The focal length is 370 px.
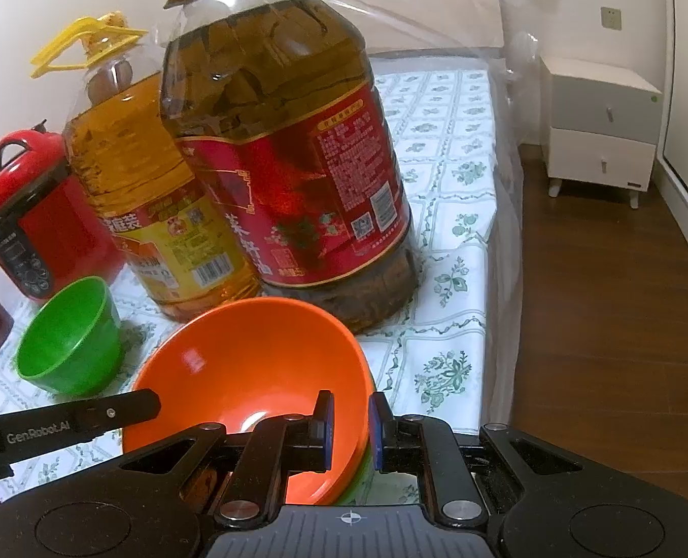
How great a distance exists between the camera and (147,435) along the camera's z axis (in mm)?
181

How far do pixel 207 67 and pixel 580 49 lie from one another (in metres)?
1.523

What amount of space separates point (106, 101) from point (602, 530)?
1.256 feet

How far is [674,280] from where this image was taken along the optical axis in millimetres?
846

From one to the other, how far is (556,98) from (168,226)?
46.89 inches

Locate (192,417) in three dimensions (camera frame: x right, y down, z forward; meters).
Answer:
(-0.090, 0.081, 0.201)

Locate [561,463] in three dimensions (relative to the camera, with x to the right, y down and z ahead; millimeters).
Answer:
(47, 39, 65)

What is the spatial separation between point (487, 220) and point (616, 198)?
3.959ft

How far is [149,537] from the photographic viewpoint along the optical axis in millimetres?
42

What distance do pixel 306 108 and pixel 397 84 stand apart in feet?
2.725

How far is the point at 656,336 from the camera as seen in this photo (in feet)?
2.430

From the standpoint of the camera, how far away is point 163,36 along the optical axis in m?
1.469

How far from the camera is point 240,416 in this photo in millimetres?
212

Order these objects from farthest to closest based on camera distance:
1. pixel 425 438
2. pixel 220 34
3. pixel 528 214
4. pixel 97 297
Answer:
pixel 528 214 → pixel 97 297 → pixel 220 34 → pixel 425 438

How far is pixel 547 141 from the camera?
1.143 meters

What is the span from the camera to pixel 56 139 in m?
0.413

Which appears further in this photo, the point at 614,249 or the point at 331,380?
the point at 614,249

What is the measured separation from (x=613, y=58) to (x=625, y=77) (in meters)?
0.216

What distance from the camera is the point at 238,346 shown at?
22.1 cm

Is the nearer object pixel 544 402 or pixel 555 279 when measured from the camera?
pixel 544 402

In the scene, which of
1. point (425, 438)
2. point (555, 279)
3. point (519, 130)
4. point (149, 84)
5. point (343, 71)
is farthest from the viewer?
point (519, 130)

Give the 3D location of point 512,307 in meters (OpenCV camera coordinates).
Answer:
(0.226, 0.036, 0.476)

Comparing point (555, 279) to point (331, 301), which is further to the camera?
point (555, 279)
